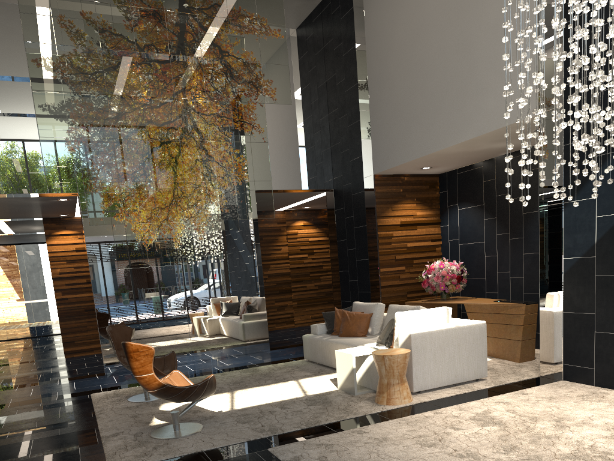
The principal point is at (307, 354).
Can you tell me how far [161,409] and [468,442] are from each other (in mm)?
3358

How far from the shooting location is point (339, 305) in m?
9.93

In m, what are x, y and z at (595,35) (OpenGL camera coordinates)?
(2.15, 2.37, -3.84)

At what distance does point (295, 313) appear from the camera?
41.5 ft

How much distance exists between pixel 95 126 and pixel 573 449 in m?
6.84

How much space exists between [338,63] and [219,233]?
3.73m

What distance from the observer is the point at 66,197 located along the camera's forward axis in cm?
808

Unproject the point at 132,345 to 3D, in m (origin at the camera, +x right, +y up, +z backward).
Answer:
(-1.49, 0.08, -4.41)

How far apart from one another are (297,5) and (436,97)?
12.6 ft

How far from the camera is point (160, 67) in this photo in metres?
7.17

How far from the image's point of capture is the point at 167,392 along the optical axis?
15.0ft

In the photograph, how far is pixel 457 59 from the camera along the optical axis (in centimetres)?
630

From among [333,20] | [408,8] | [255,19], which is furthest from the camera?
[333,20]

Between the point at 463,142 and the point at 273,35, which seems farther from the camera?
the point at 273,35

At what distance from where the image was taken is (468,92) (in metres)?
6.21

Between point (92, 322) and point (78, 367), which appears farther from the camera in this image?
point (92, 322)

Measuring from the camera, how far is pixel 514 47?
554cm

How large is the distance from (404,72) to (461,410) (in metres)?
5.07

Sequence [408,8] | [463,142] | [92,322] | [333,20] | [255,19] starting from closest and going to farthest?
[463,142] < [408,8] < [255,19] < [333,20] < [92,322]

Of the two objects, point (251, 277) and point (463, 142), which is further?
point (251, 277)

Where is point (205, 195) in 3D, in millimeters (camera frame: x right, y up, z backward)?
(-1493, 2354, -7640)

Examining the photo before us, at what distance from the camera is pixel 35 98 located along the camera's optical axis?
6594 millimetres

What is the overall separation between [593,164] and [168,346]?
667 centimetres
